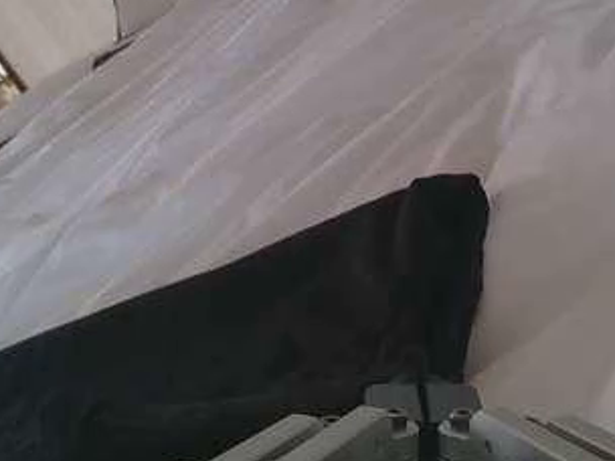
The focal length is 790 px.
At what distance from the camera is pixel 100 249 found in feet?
1.997

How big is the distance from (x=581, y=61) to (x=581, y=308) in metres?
0.206

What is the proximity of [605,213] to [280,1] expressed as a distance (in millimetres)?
818

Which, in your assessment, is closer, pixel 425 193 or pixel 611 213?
pixel 611 213

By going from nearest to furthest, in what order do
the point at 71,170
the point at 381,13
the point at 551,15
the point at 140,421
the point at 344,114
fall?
the point at 140,421 → the point at 551,15 → the point at 344,114 → the point at 381,13 → the point at 71,170

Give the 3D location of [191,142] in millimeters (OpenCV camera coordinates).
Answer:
(-102, -78, 716)

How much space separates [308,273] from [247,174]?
0.197m

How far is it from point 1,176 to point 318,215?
0.663 m

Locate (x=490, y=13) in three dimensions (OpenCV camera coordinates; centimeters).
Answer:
(14.4, -17.1, 60.8)

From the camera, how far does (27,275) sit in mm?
635

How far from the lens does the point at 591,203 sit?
33.1 centimetres

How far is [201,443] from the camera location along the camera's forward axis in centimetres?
32.1

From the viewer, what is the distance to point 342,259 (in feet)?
1.305

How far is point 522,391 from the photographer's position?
0.272 metres

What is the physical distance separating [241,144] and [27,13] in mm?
4238

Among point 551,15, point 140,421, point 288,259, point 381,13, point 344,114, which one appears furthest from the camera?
point 381,13

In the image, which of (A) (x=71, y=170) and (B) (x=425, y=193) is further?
(A) (x=71, y=170)

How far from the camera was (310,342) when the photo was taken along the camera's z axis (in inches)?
14.24

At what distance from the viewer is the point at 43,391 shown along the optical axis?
458 millimetres

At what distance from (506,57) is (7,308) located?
40.3cm

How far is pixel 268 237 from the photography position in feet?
1.563

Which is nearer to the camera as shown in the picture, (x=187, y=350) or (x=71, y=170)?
(x=187, y=350)

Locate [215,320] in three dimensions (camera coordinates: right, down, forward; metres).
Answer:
(-0.047, 0.047, 0.419)
